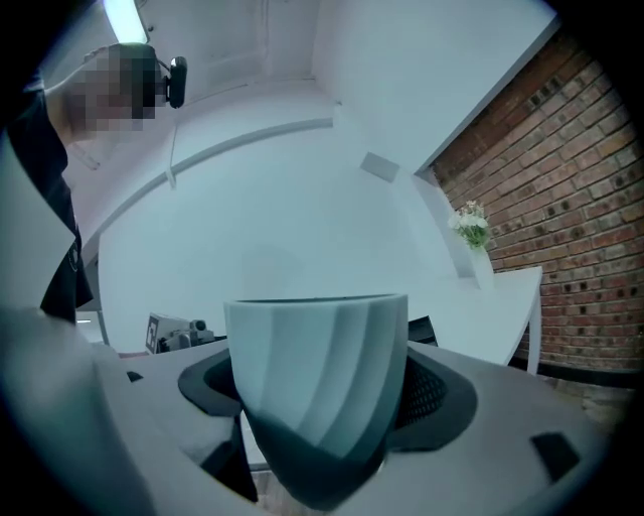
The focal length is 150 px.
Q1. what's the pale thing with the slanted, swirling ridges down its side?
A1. a cup or pot

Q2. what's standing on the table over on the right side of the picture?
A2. it's a white vase with white flowers and green leaves.

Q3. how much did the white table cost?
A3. can't tell from the photo

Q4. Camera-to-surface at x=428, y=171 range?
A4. 72.5 cm from the camera.

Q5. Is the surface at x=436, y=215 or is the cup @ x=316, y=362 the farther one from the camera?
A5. The surface at x=436, y=215, by depth.

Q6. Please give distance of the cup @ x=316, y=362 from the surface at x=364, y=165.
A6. Around 101.7 cm.

